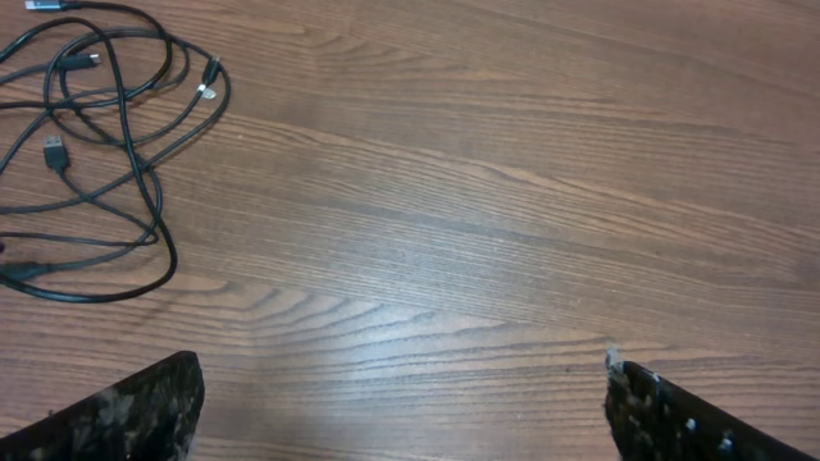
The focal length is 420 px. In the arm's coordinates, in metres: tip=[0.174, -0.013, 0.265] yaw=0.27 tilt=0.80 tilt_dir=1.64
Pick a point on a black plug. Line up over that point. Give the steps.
Black plug: pixel (55, 151)
Where the gripper would land: (343, 372)
Offset right in the image ≈ -0.252 m
Offset up in the image ≈ 0.173 m
Image right, in the arm's axes = (cos(yaw), sin(yaw)) = (cos(0.27), sin(0.27)) = (0.964, 0.267)
Image up, in the arm's axes = (-sin(yaw), cos(yaw)) = (-0.267, 0.964)
Move = offset right × image right + offset up × image up = -0.252 × (0.964, 0.267) + 0.173 × (-0.267, 0.964) = (-0.289, 0.099) m
Goal = tip + move = (0.174, -0.013) + (-0.289, 0.099) = (-0.115, 0.086) m
Distance to move = √((-0.289)² + 0.099²) = 0.305 m
Lined up before the move (within 0.02 m)? 0.305 ≥ 0.02, so no
